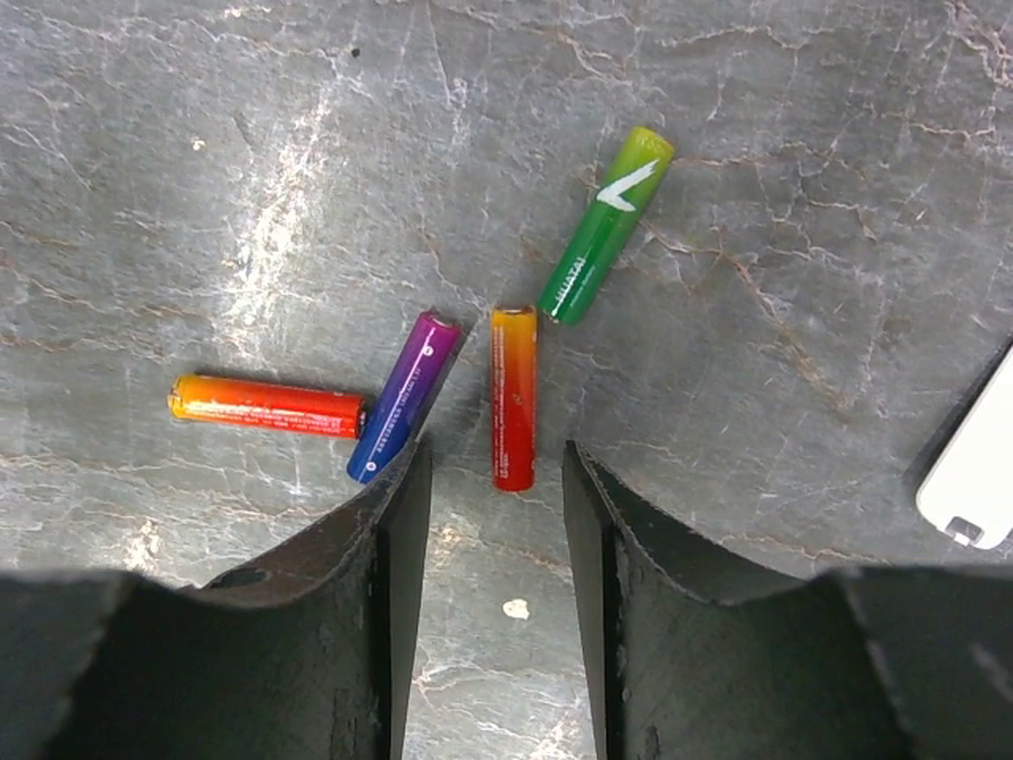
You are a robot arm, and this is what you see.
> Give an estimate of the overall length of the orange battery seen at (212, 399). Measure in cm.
It comes to about 4.4 centimeters.
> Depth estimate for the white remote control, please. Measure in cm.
It's 14.9 centimeters away.
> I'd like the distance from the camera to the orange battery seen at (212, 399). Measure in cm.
Approximately 14.0 centimeters.
